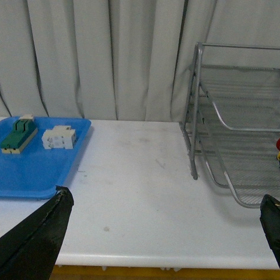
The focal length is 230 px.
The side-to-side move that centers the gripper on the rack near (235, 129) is 0.144 meters to the right.
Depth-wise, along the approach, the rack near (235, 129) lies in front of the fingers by 0.262 meters.
